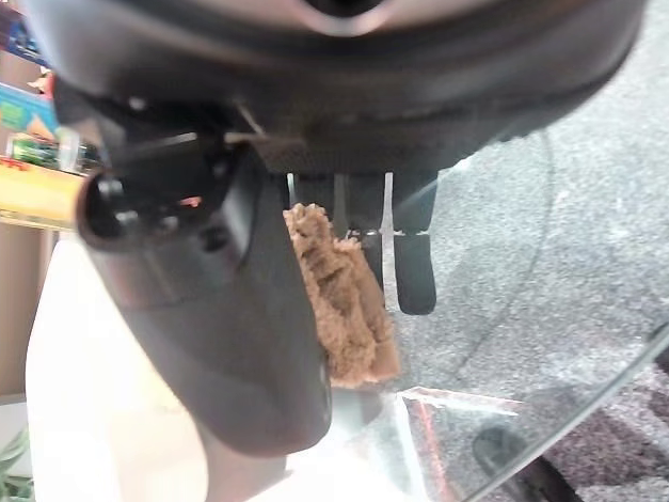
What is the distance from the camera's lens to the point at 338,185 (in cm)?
11.7

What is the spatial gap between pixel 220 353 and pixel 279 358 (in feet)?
0.05

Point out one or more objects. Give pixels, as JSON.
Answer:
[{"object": "cloth", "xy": [340, 306]}]

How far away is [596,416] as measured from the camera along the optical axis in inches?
16.21

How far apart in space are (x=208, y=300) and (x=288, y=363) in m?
0.03

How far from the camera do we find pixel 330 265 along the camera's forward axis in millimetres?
110

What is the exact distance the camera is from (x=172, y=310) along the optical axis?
0.06m

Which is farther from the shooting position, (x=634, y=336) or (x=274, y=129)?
(x=634, y=336)

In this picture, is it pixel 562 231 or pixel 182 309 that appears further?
pixel 562 231

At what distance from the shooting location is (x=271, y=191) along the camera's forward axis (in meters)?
0.07

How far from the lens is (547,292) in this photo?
1.515ft

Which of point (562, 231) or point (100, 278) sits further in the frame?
point (562, 231)

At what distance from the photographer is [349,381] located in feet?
0.35

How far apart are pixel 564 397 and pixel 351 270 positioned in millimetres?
483

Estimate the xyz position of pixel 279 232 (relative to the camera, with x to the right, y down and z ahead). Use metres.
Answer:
(-0.012, -0.004, 0.072)

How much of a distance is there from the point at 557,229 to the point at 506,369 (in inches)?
8.51

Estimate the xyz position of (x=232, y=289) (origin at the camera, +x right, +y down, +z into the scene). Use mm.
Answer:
(-20, 8, 63)

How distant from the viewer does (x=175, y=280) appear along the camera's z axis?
5.9 cm
